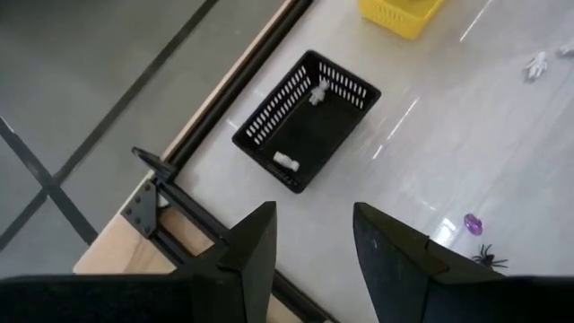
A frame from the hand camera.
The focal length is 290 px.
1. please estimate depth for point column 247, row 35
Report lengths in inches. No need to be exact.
62 in.
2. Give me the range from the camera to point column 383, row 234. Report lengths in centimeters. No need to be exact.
8 cm.
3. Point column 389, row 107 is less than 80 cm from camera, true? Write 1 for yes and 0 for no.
1
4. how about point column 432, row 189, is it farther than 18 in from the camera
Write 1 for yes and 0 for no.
0
